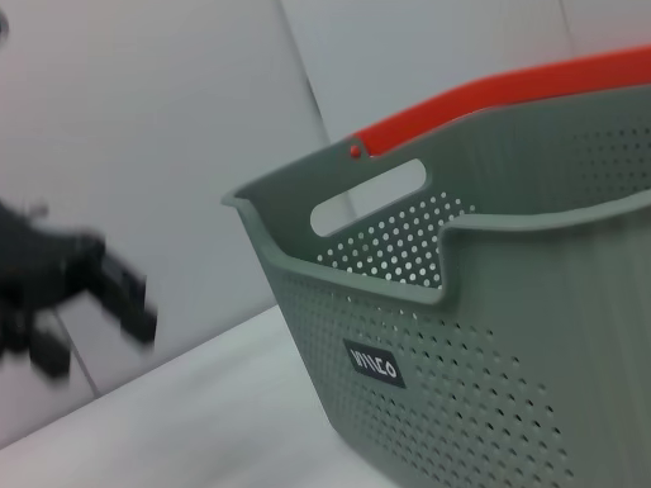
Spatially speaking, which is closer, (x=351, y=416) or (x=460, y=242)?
(x=460, y=242)

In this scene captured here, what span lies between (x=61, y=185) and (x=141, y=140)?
0.322 feet

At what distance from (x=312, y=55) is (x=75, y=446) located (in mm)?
494

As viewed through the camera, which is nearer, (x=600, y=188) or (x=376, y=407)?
(x=376, y=407)

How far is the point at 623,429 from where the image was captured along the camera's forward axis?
276 mm

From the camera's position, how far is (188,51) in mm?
869

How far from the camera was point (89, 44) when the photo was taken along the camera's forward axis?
32.56 inches

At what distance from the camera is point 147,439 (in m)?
0.698

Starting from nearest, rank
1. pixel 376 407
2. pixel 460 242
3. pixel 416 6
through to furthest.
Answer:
pixel 460 242, pixel 376 407, pixel 416 6

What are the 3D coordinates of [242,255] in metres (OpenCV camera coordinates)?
(-0.099, 0.014, 0.919)

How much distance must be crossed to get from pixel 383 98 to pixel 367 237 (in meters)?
0.249

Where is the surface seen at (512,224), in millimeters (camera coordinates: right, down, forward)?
(64, -6, 261)

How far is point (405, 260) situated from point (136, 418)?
319mm

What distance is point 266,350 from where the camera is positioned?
797 millimetres

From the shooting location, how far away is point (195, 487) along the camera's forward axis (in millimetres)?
583

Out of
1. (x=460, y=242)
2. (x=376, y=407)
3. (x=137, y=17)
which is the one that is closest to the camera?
(x=460, y=242)

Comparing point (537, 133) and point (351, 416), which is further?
point (537, 133)

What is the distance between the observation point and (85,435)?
2.479 ft

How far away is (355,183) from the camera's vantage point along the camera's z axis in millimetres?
606

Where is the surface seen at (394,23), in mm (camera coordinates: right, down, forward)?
(66, -211, 742)

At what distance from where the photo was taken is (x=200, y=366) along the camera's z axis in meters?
0.816

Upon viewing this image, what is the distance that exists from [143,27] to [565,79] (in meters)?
0.484

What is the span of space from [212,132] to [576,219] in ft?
2.260
